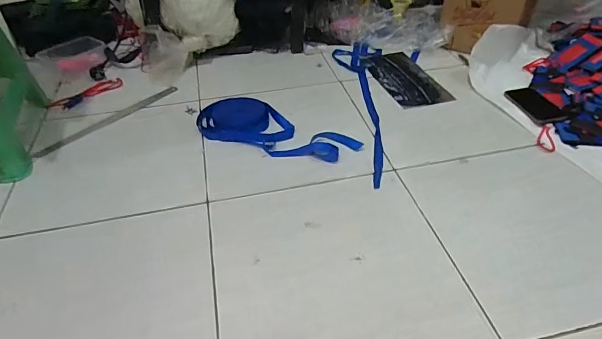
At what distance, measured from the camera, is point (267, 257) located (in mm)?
702

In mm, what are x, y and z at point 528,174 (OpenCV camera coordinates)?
(477, 10, 841)

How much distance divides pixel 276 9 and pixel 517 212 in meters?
0.884

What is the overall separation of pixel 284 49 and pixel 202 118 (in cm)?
42.8

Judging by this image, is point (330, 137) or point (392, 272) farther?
point (330, 137)

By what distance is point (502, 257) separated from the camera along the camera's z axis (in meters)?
0.688

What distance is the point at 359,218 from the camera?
0.770m

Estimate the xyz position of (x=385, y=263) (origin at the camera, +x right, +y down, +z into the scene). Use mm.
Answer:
(145, 162, 691)

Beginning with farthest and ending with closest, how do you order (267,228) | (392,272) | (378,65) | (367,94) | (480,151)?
(378,65), (367,94), (480,151), (267,228), (392,272)

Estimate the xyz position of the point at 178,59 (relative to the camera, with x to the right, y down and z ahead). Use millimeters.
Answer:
(-367, -328, 1201)

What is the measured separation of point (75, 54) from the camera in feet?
3.990

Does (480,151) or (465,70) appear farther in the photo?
(465,70)

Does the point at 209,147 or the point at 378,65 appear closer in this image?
the point at 209,147

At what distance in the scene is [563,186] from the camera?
815 millimetres

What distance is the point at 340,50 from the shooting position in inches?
50.73

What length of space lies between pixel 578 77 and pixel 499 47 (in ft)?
0.729

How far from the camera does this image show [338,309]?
2.059ft

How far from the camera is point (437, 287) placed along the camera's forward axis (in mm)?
657

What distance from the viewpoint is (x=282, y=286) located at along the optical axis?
0.655 metres

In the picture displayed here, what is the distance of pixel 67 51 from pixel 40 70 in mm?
190

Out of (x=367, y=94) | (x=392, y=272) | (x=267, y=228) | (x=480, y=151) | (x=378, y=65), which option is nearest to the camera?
(x=392, y=272)

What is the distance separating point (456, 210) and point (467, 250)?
0.314 feet

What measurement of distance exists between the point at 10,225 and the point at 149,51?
60.4 cm
